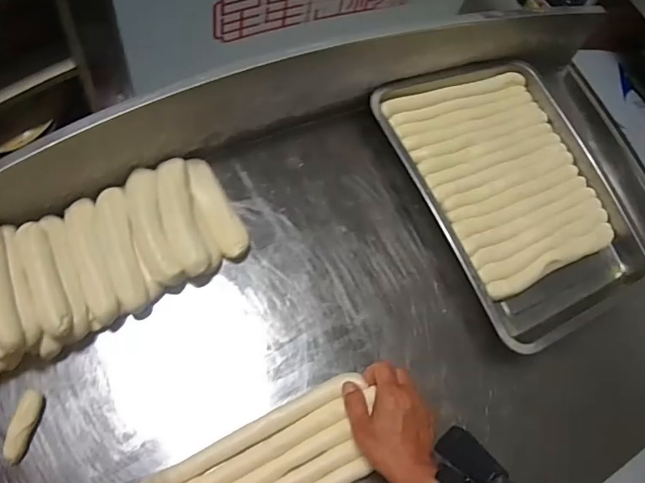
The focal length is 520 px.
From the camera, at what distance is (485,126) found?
2.298 ft

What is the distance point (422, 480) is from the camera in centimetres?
43.8

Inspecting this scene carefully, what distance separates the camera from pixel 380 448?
18.31 inches

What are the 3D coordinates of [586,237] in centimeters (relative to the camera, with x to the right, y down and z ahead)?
(36.7, -1.7, 66.6)

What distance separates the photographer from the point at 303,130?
671 millimetres

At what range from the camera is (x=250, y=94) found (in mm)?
596

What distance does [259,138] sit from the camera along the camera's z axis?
65.3 centimetres

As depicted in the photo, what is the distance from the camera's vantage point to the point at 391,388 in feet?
1.658

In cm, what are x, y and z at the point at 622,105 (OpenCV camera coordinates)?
(110.5, -57.0, 169.6)

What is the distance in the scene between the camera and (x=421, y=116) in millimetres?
686

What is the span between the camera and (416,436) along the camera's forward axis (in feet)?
1.559
